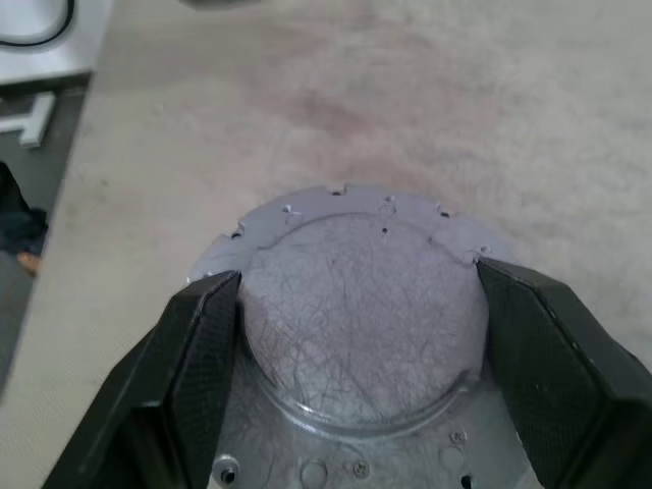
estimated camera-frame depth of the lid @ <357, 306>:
0.093 m
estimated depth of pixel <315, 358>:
0.086 m
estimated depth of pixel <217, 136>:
0.195 m
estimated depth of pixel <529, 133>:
0.176 m
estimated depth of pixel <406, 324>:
0.090 m
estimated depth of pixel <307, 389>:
0.083 m
